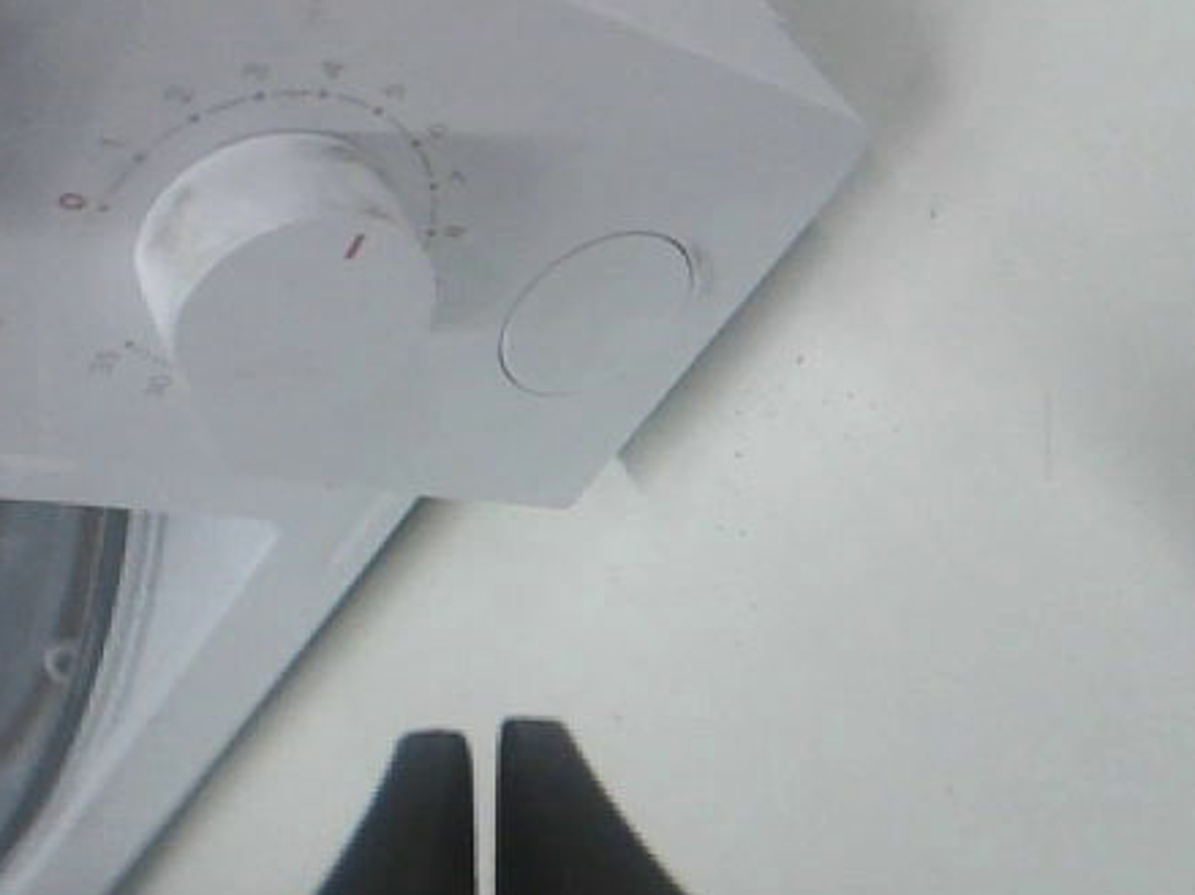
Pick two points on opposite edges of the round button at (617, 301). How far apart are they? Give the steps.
Actual size ≈ 3.5 cm
Opposite edges: (503, 369), (686, 261)
Size in the image = √((686 - 503)² + (369 - 261)²) = 212 px
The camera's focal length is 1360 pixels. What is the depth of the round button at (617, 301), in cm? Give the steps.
Distance from the camera = focal length · actual size / size in the image = 1360 · 3.5 / 212 = 22.5 cm
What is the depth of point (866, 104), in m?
0.243
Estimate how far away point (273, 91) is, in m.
0.167
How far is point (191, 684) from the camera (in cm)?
33.6
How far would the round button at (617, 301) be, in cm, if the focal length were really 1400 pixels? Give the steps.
Distance from the camera = focal length · actual size / size in the image = 1400 · 3.5 / 212 = 23.1 cm
